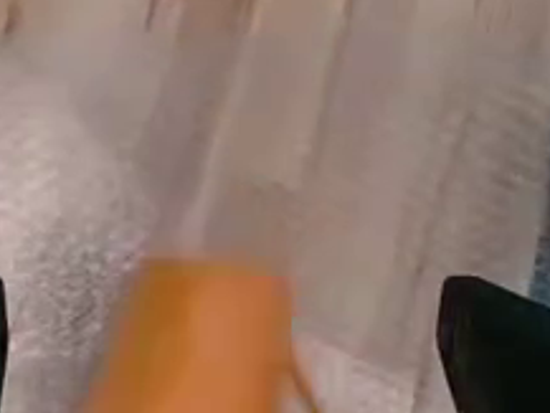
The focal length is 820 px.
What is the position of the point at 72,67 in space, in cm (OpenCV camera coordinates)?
(-10.8, -7.4, 42.2)

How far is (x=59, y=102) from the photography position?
41.7 centimetres

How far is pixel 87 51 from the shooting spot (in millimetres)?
425

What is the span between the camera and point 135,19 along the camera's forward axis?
0.436 m

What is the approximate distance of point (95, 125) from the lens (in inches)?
16.58

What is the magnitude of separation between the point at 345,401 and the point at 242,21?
211mm

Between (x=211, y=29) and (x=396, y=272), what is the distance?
0.166 m

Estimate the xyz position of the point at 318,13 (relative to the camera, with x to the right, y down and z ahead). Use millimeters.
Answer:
(22, -109, 467)

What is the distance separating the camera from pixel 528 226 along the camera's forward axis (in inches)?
19.11

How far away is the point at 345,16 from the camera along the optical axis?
0.472 meters

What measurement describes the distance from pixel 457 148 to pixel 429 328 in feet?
0.335

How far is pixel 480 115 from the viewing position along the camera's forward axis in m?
0.487

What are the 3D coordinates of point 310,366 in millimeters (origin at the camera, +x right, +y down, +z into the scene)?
(16, 83, 437)

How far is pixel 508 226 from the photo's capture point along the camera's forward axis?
48.2 cm

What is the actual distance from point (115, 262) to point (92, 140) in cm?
6.4

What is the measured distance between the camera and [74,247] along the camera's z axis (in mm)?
410
